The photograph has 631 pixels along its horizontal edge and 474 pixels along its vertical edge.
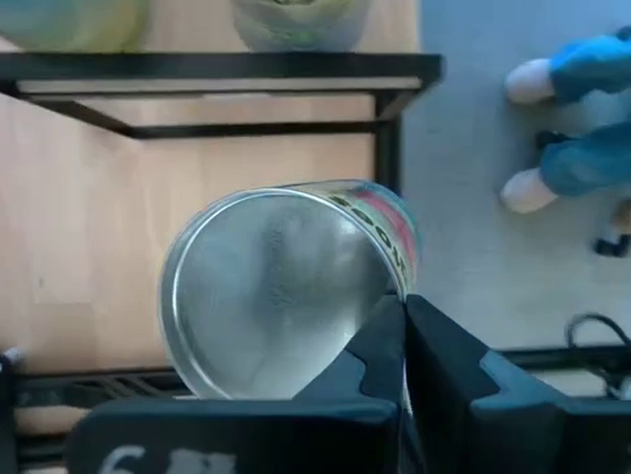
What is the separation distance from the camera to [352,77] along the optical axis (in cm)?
18.9

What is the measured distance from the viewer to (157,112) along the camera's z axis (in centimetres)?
36.0

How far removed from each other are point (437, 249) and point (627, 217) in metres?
0.480

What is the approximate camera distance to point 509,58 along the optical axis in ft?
3.808

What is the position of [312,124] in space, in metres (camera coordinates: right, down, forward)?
(-0.002, -0.095, 0.364)

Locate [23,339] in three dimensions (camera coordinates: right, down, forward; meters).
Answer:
(-0.241, 0.085, 0.375)

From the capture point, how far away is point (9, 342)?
1.232ft

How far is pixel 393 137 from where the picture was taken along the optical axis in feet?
1.201

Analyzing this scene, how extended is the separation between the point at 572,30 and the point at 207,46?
1234mm

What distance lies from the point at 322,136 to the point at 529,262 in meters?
1.063

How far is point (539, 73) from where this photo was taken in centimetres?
108.2

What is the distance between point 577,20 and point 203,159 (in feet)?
4.225

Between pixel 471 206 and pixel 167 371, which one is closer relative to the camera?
pixel 167 371

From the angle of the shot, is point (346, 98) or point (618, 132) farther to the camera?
point (618, 132)

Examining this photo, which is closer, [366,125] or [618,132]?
[366,125]

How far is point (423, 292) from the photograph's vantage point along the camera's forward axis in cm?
122.1

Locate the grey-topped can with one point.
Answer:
[278, 290]

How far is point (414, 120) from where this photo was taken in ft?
3.847
